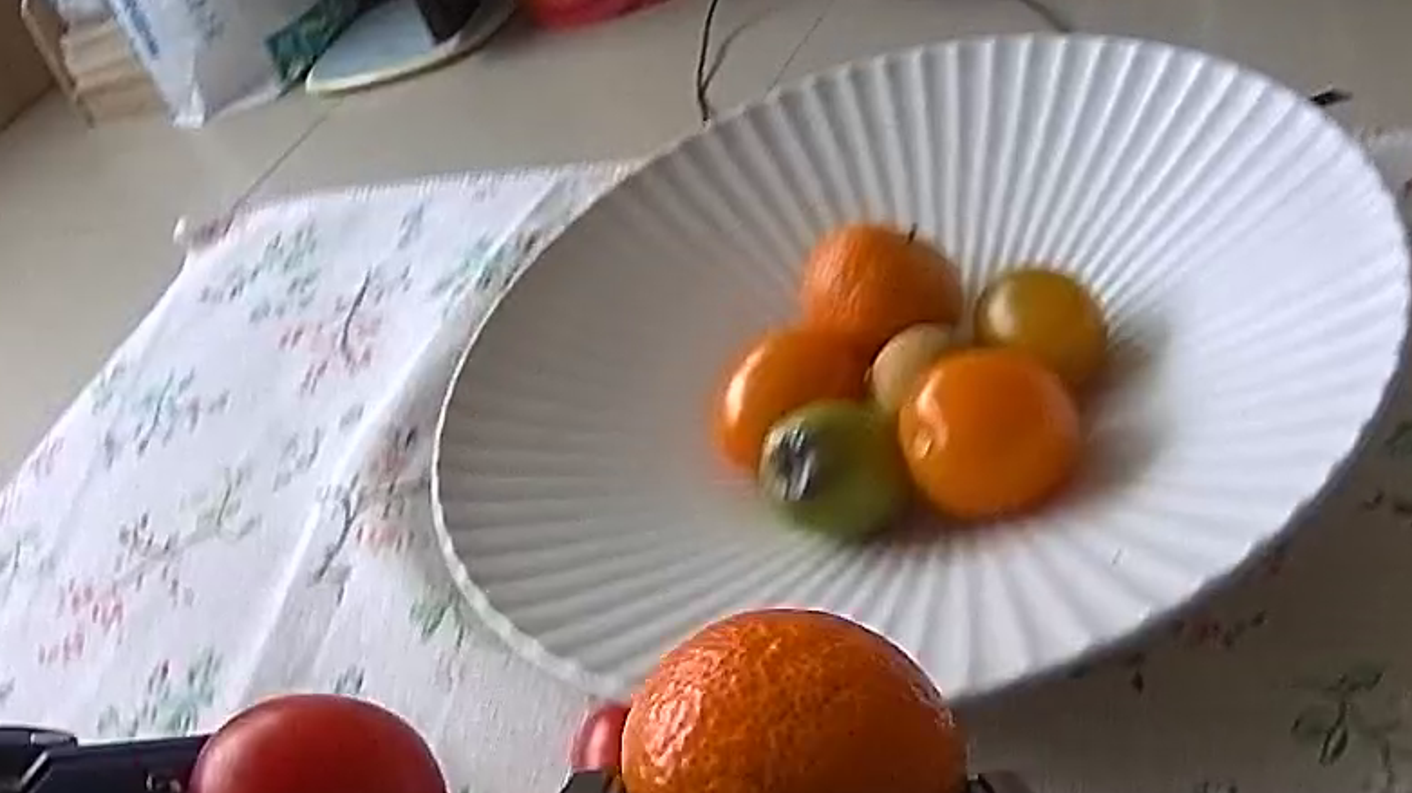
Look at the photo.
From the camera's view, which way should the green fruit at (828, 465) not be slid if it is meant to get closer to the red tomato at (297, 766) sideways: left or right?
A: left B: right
B

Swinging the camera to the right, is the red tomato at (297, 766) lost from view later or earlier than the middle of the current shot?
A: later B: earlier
B

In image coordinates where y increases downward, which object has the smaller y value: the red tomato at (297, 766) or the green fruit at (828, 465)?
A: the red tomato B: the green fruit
B

